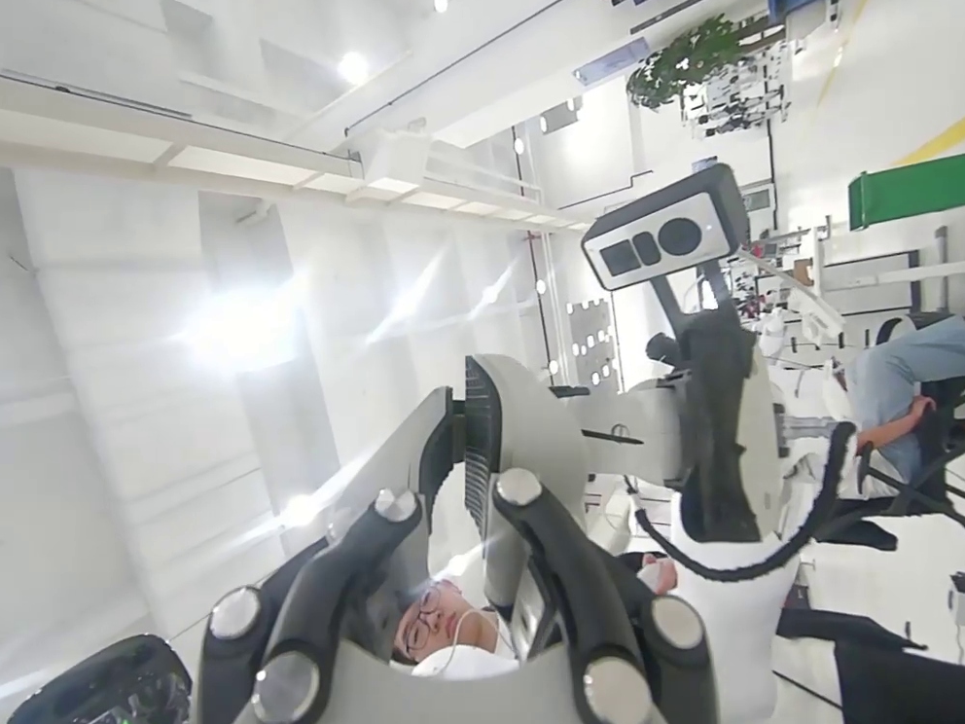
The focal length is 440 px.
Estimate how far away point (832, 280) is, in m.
2.334
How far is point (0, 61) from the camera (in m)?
3.190
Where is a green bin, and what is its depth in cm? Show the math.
Location: (947, 171)
Edges: (927, 162), (938, 211)
Size in the image = √((938 − 927)² + (211 − 162)²) = 50 px
Physical size ≈ 20.9 cm
Distance from the camera = focal length × physical size / size in the image = 440 × 20.9 / 50 = 183.9 cm
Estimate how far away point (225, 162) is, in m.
4.427
